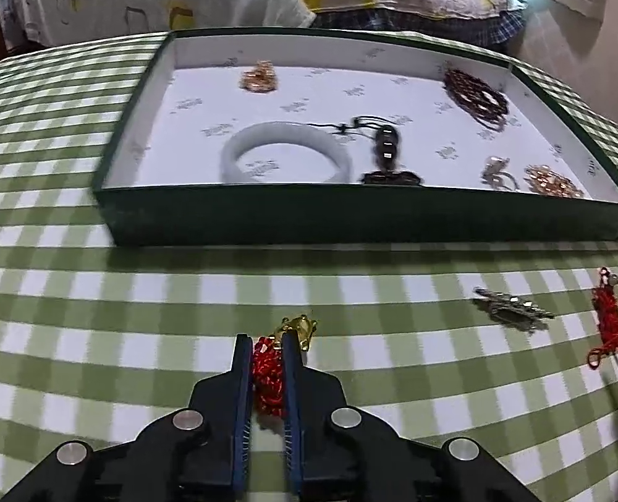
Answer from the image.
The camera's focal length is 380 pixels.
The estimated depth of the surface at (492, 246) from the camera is 7.3 in.
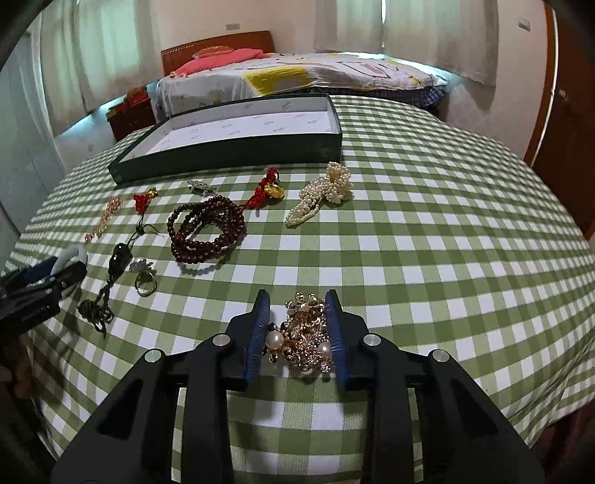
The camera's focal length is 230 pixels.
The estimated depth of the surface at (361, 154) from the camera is 10.0 in.
